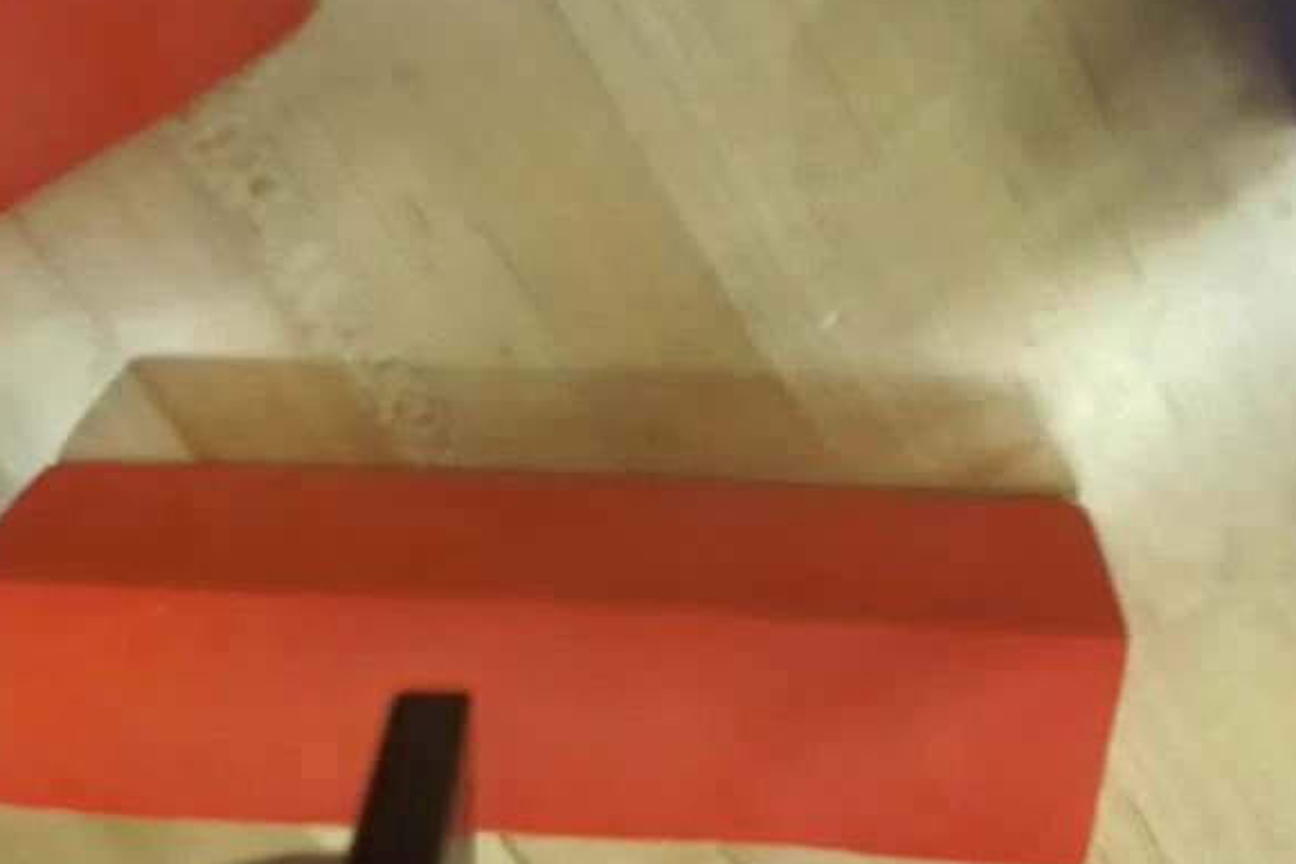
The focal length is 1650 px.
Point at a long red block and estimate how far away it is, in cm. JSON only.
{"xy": [770, 662], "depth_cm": 20.2}
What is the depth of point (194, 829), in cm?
27.5
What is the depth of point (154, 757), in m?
0.22
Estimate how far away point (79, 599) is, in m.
0.21
